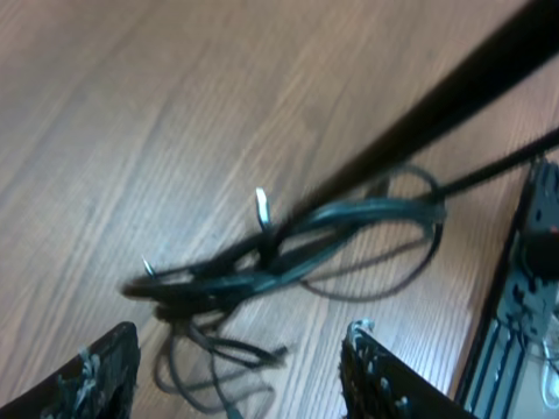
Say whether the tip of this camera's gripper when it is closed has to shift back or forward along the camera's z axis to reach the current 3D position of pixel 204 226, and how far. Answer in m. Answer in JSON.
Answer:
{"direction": "forward", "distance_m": 0.351}

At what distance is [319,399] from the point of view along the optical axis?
17.09 inches

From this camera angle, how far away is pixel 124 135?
0.447 meters

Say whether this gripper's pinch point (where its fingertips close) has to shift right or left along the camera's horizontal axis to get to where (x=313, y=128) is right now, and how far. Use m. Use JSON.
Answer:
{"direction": "right", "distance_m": 0.054}

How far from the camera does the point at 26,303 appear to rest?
380mm

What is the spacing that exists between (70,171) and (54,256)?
0.100m

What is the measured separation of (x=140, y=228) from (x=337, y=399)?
30.0 centimetres

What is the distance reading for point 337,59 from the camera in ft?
1.795

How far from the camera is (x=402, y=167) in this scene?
533 mm

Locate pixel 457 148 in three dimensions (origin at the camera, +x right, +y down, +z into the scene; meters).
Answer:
(0.251, -0.087, 0.561)

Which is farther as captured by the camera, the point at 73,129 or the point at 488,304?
the point at 488,304

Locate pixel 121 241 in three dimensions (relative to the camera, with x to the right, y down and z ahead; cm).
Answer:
(-18.1, 3.7, 41.8)

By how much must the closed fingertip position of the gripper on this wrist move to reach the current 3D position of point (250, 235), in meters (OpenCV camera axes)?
(-0.026, -0.002, 0.363)

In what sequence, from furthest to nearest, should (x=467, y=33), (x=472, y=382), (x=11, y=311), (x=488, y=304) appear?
(x=467, y=33)
(x=488, y=304)
(x=472, y=382)
(x=11, y=311)

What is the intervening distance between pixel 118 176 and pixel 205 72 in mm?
179

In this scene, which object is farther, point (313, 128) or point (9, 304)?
point (313, 128)

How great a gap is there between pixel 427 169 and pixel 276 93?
23.3 cm

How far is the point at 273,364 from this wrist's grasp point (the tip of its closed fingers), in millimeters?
365

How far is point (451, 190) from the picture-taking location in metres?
0.542

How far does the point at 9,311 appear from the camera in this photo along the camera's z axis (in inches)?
14.72

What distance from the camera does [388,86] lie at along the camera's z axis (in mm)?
557

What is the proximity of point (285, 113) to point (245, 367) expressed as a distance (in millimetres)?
320

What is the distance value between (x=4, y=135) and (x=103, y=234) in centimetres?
16.6

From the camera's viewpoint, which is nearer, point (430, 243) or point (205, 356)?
point (205, 356)

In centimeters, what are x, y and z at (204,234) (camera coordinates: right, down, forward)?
(-9.0, 3.0, 44.4)

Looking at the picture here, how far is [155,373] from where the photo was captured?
396 millimetres

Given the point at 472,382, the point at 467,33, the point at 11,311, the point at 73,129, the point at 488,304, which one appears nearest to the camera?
the point at 11,311
